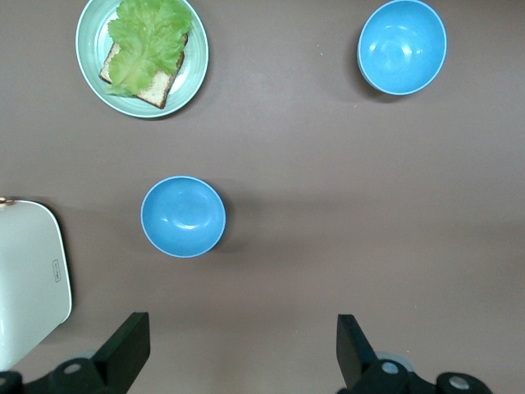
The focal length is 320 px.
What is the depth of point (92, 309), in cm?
58.8
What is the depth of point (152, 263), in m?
0.575
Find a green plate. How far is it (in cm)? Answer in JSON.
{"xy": [93, 40], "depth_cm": 48.6}
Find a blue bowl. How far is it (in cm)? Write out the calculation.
Pixel: (402, 47)
Edges: (358, 47), (445, 47)
Span in pixels = 445 - 358 = 87 px
Physical span: about 12.9 cm
Distance from the camera = focal length * physical span / span in pixels = 320 * 12.9 / 87 = 47.4 cm
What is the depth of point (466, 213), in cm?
57.8
